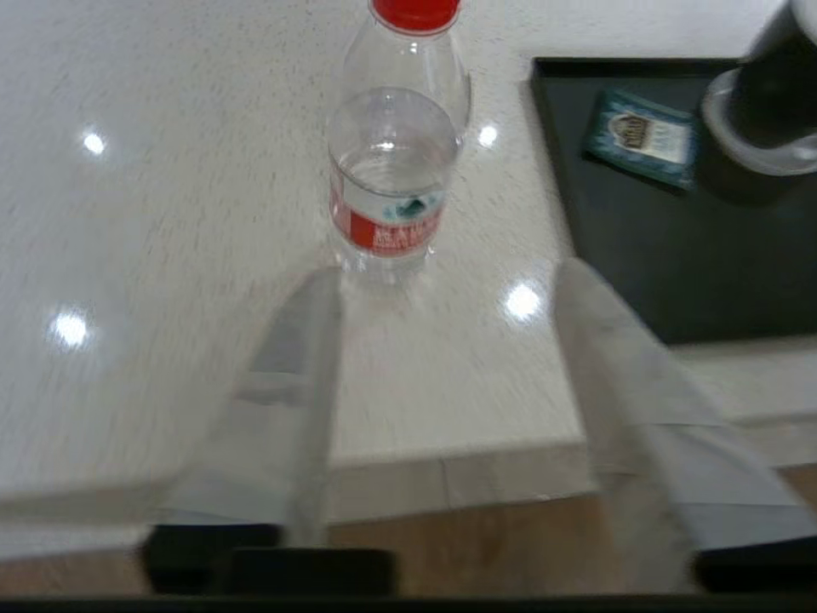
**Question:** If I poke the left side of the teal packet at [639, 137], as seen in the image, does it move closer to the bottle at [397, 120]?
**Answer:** No.

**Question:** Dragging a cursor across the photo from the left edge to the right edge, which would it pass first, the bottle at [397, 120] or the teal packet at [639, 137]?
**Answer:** The bottle.

